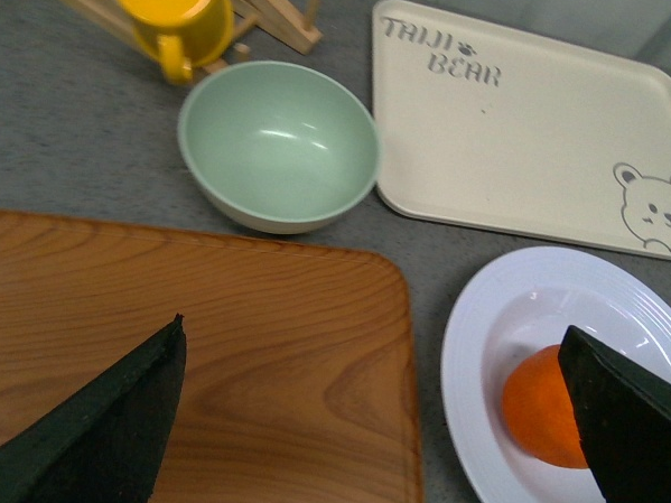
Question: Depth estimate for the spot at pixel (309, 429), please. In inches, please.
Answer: 10.2

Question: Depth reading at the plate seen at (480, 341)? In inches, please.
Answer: 11.6

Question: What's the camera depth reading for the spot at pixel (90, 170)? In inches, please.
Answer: 12.4

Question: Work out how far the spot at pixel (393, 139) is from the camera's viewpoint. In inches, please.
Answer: 15.7

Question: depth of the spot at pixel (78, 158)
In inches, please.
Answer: 12.5

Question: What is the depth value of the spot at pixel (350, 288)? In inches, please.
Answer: 12.2

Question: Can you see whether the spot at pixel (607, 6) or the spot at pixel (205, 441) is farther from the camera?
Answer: spot at pixel (607, 6)

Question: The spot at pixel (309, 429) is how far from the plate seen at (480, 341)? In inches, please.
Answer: 4.9

